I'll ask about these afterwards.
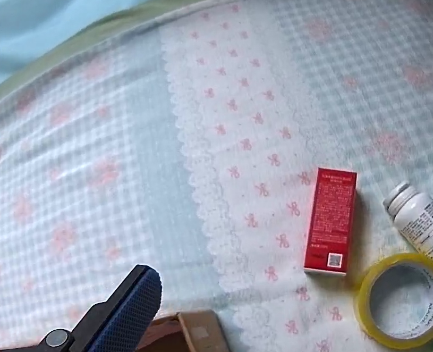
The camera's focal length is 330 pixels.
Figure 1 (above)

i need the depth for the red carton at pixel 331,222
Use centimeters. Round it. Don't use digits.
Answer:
Thirty-one centimetres
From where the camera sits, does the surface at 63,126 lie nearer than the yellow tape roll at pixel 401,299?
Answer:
No
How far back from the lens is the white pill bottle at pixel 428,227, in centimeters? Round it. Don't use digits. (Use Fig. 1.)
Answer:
Twenty-eight centimetres
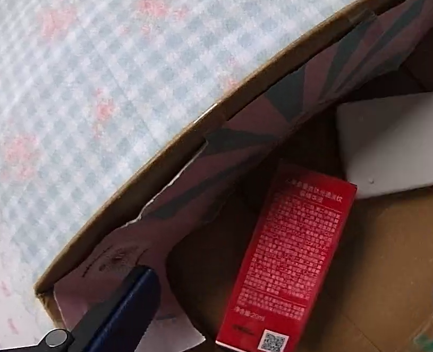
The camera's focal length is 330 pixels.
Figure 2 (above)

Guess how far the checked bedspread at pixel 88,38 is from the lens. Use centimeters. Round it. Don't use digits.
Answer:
Twenty-four centimetres
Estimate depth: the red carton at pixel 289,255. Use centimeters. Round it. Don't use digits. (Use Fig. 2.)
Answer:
Sixteen centimetres
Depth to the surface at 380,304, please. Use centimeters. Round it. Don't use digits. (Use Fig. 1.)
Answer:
Twenty-nine centimetres
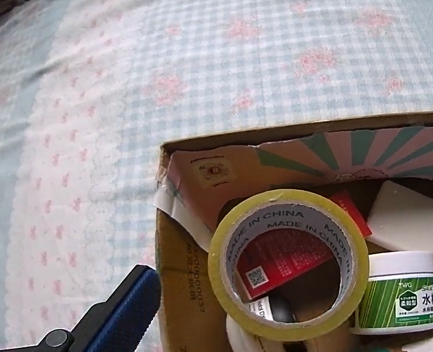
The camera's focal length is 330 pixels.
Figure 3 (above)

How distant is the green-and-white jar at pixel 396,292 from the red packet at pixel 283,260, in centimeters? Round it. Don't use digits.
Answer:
Eight centimetres
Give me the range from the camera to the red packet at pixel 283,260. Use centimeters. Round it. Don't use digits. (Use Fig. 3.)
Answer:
Twenty-one centimetres
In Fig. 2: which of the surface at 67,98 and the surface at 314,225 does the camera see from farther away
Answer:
The surface at 67,98
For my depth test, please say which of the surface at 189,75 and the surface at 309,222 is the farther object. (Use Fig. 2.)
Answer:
The surface at 189,75
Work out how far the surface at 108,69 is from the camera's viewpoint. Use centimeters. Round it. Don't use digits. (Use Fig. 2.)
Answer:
Twenty-three centimetres
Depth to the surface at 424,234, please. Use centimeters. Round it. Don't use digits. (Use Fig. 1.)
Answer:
Twenty-eight centimetres
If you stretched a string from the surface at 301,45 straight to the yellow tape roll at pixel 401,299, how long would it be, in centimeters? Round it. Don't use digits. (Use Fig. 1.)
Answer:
Thirty-seven centimetres
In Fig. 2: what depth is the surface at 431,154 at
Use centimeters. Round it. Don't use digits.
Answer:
Fifteen centimetres
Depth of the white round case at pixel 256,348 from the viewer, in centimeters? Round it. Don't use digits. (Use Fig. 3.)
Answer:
Twenty centimetres
